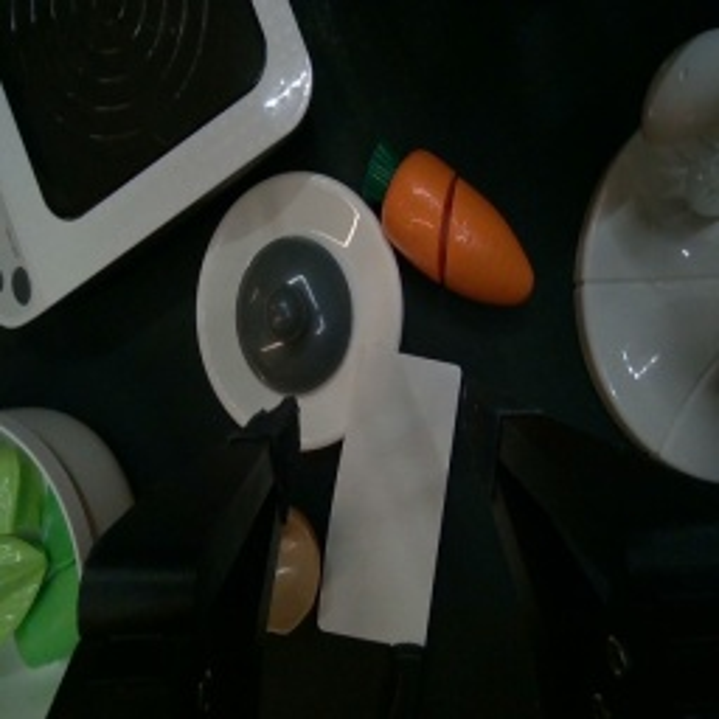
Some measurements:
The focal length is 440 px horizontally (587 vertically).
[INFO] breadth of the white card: 5cm
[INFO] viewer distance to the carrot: 19cm
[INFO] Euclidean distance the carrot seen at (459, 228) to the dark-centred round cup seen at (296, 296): 8cm
